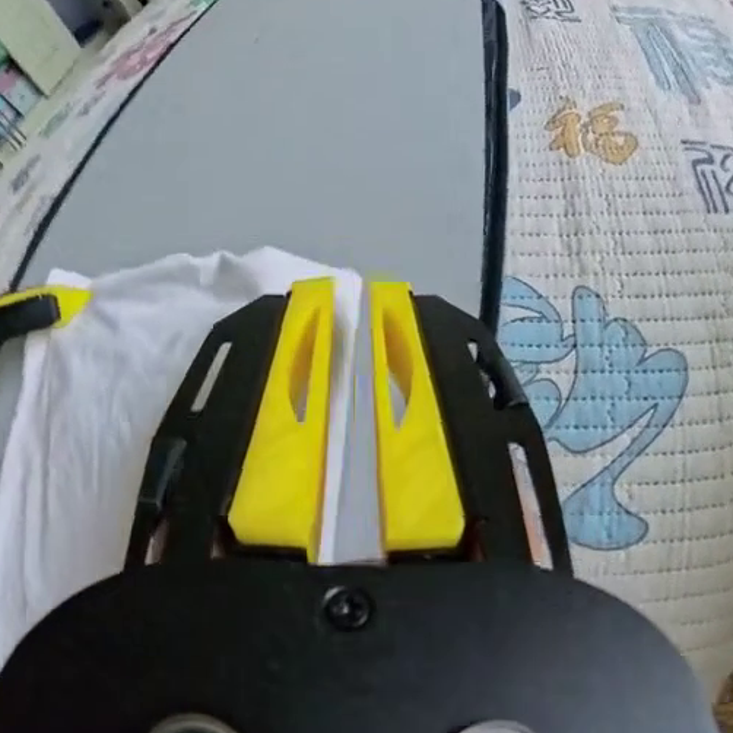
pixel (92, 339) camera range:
342 mm
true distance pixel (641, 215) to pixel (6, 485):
659 mm
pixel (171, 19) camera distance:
762 mm
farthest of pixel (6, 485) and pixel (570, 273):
pixel (6, 485)
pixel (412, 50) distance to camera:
379 mm
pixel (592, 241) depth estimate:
279 mm
